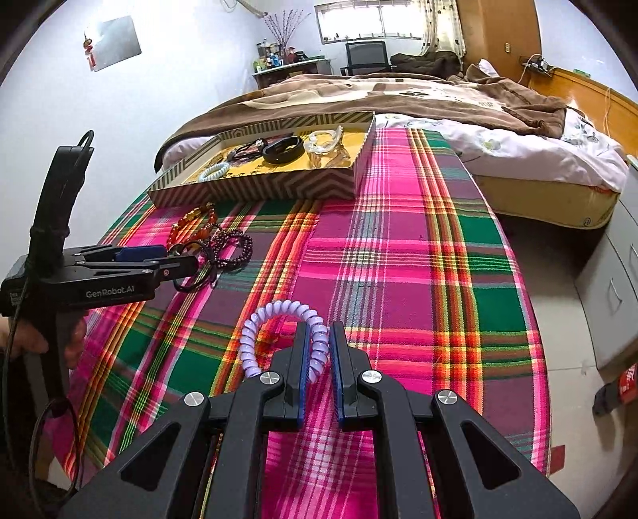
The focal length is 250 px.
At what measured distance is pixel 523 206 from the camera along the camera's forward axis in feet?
1.687

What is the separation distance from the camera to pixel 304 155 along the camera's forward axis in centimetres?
32.1

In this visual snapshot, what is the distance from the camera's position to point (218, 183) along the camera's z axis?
255 millimetres

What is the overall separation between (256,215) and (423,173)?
0.632 feet

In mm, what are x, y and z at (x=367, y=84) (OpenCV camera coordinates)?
(257, -940, 982)

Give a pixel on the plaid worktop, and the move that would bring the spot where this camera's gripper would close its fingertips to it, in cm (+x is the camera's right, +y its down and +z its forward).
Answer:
[398,259], offset (5.8, -4.3, 4.2)

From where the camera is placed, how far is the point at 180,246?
0.229m

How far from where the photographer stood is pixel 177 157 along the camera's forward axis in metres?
0.753

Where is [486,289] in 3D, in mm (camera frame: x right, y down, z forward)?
(116, 15, 139)

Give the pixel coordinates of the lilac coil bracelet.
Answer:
(275, 319)

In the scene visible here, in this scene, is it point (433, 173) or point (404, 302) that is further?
point (433, 173)

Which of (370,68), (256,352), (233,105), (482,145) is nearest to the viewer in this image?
(256,352)

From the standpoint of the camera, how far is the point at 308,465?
0.092 meters

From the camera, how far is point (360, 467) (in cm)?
8.8

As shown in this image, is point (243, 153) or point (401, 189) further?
point (243, 153)

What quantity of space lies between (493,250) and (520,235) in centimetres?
94.1

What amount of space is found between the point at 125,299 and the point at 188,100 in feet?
6.525

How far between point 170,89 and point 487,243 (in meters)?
2.004

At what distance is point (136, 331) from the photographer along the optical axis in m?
0.169
